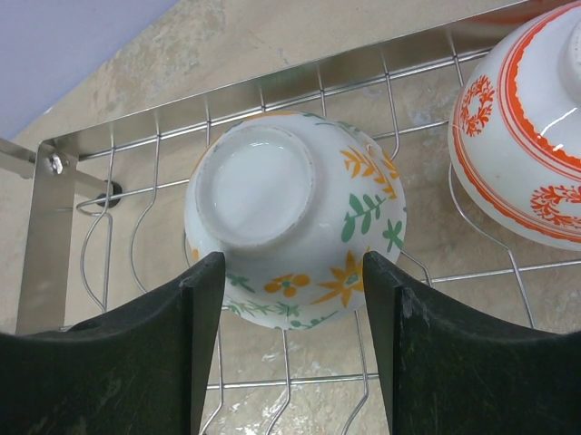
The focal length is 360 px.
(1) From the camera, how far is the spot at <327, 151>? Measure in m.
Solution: Its depth is about 0.147 meters.
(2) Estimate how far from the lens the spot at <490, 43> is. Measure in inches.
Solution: About 7.4 inches from the camera.
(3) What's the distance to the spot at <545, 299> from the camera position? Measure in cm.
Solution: Its depth is about 19.6 centimeters.
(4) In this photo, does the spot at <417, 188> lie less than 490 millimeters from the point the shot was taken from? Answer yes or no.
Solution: Yes.
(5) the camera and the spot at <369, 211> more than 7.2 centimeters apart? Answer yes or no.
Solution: Yes.
